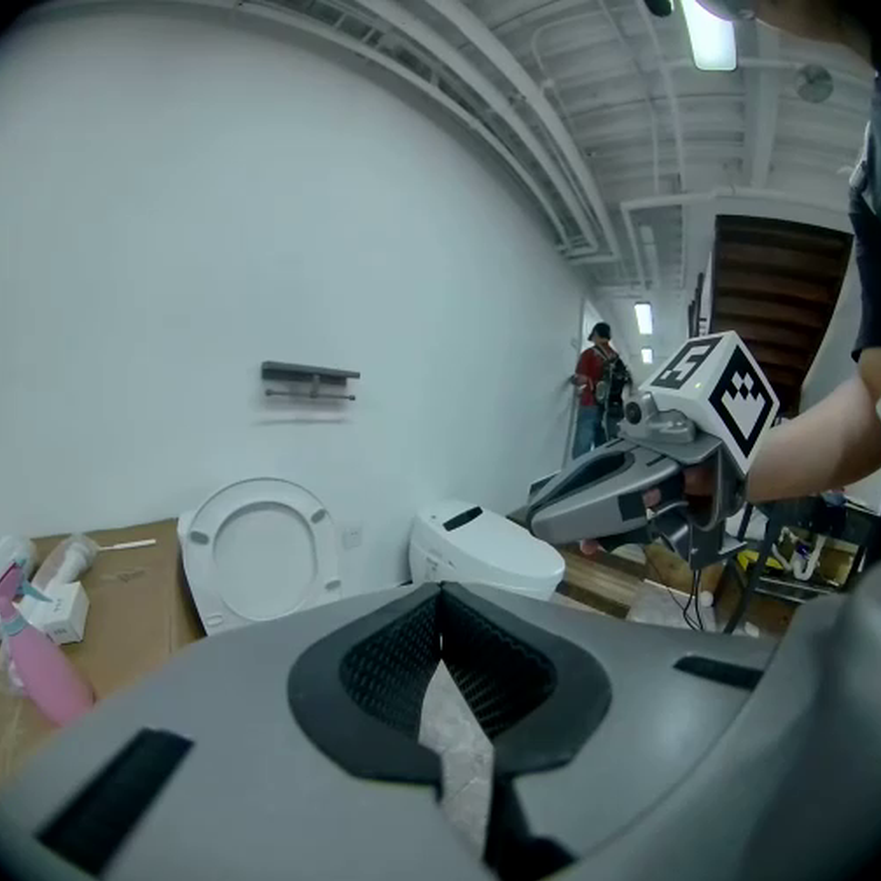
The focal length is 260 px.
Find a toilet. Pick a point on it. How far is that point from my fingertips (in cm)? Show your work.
Where the fingertips would meet: at (460, 571), depth ≈ 11.0 cm
Toilet: at (460, 542), depth ≈ 101.3 cm
Ahead = object depth − fingertip depth = 101.3 − 11.0 = 90.3 cm
Right of the fingertips ≈ 6.3 cm
Down from the fingertips ≈ 31.4 cm
Straight-line distance = √(ahead² + right² + down²) = √(90.3² + 6.3² + 31.4²) = 95.8 cm
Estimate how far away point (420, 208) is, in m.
0.944
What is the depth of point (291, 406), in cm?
77.7
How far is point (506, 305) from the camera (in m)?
1.529
